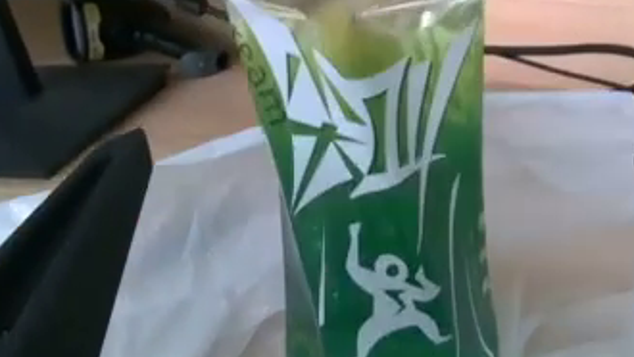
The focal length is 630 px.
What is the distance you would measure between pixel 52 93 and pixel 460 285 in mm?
444

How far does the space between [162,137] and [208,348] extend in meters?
0.253

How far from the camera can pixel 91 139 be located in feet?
1.438

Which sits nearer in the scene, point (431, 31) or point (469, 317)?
point (431, 31)

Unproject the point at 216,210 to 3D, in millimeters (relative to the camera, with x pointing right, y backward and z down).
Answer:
(-30, -193, 10)

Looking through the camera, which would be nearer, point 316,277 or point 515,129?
point 316,277

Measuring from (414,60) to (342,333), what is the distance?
0.076 meters

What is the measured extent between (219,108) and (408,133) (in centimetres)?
35.3

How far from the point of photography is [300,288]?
16.7 centimetres

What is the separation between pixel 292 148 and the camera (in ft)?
0.472

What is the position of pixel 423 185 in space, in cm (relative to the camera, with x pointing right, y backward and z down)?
(2.4, -14.1, 0.1)

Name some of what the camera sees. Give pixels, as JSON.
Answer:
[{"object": "white plastic shopping bag", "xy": [585, 212]}]

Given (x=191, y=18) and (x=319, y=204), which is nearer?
(x=319, y=204)

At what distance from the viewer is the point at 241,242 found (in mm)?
202

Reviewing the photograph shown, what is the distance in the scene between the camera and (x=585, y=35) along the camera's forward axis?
0.394 metres

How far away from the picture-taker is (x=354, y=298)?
0.516 ft

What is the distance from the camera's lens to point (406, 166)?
0.138 meters

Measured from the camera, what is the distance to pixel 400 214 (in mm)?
144
